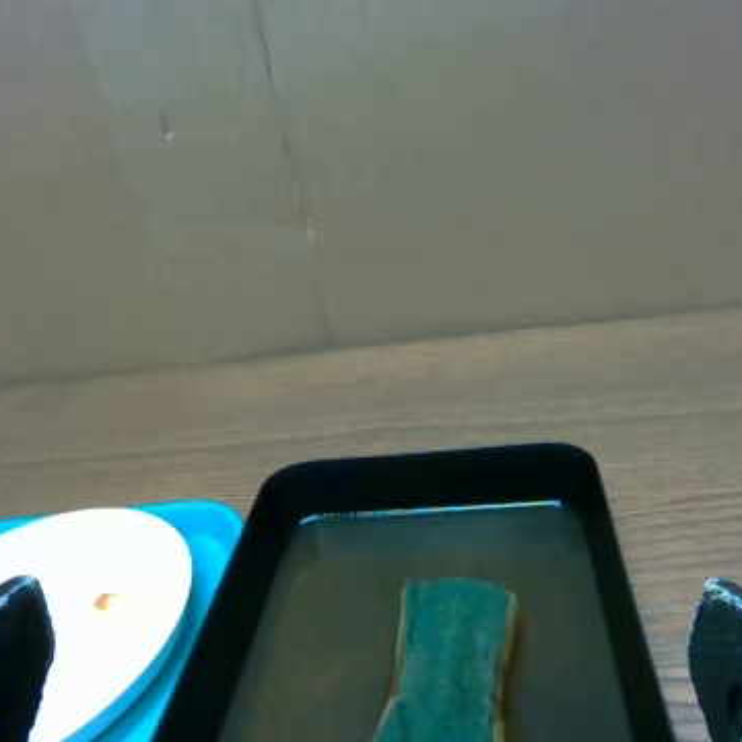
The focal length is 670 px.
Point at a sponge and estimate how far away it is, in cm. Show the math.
Pixel: (458, 611)
Endpoints: (397, 657), (505, 668)
Apparent span = sqrt((505 - 397)^2 + (668 - 657)^2) = 109 px
True span ≈ 4.5 cm
Depth = focal length * true span / apparent span = 670 * 4.5 / 109 = 27.7 cm
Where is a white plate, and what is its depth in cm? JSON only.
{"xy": [99, 553], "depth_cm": 40.4}
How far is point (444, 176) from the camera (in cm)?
56.3
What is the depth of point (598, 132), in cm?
53.2
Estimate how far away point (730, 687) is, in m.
0.08
